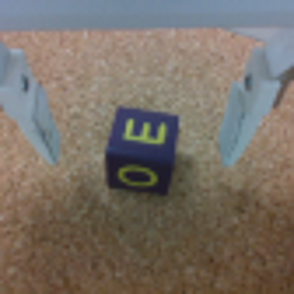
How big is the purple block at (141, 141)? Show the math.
Physical span ~ 4.1 cm
Opposite edges: (135, 186), (146, 114)
Apparent span = sqrt((146 - 135)**2 + (186 - 114)**2) = 73 px
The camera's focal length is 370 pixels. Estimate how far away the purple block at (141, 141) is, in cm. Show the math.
Depth = focal length * physical span / apparent span = 370 * 4.1 / 73 = 20.8 cm
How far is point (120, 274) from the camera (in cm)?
18.5
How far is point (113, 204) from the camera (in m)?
0.208
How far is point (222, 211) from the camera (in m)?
0.211
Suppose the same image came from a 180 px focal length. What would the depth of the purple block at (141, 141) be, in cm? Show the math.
Depth = focal length * physical span / apparent span = 180 * 4.1 / 73 = 10.1 cm
